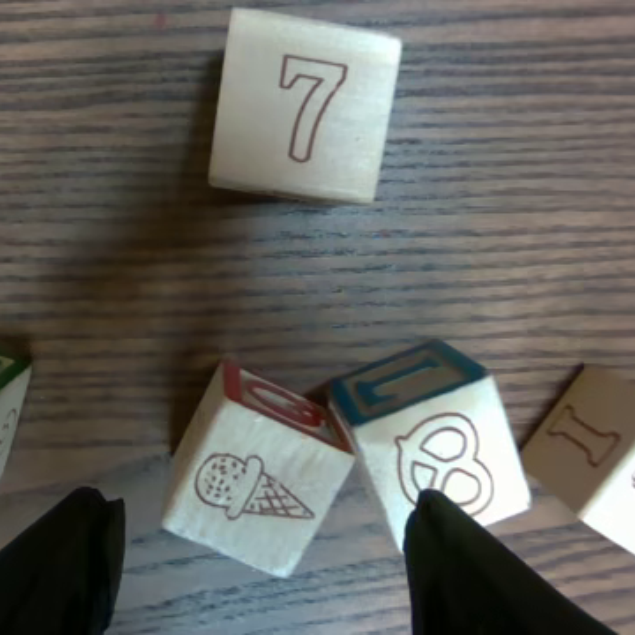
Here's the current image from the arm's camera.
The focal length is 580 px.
### Suppose a caption reads 'the blue-lettered cube at (418, 406) appears on the right side of the pale wooden cube at (309, 71)'. Is the caption in error?
no

### After turning this image 90 degrees to the right, is the blue-lettered cube at (418, 406) in the bottom or top half?
bottom

